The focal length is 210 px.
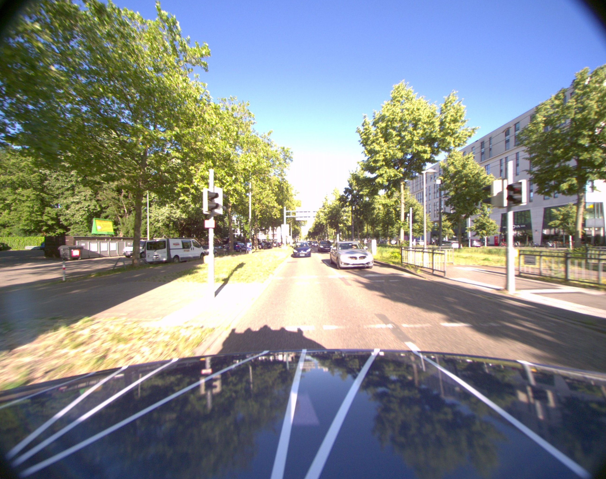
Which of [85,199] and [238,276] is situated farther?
[85,199]

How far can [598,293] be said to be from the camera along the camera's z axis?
571cm

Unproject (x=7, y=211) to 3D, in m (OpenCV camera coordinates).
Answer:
(-41.53, -3.93, 30.66)

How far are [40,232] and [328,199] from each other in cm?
4626

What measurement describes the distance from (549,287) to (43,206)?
55563 mm

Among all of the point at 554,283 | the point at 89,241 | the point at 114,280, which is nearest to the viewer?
the point at 554,283

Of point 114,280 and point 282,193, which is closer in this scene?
point 114,280

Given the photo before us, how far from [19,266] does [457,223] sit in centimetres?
4022

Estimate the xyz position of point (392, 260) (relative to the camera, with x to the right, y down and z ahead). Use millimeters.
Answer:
(5372, 1252, 12816)

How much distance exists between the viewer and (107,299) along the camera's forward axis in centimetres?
621

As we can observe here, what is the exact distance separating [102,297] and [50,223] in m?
45.7

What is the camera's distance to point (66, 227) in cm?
3843

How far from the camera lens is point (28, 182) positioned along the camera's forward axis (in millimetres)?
31297

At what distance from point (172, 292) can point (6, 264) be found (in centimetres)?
2244

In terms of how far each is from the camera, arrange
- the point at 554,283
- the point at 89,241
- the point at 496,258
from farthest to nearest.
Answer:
the point at 89,241 → the point at 496,258 → the point at 554,283

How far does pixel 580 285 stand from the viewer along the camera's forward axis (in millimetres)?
6192

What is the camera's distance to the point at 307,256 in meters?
22.1

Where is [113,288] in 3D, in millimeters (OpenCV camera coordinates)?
(-6657, 1740, 7611)

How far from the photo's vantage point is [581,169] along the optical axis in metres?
13.0

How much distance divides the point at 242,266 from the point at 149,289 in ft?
18.0

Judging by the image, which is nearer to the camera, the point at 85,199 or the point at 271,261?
the point at 271,261

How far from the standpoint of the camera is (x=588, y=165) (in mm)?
13847

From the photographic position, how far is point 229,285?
26.7 feet
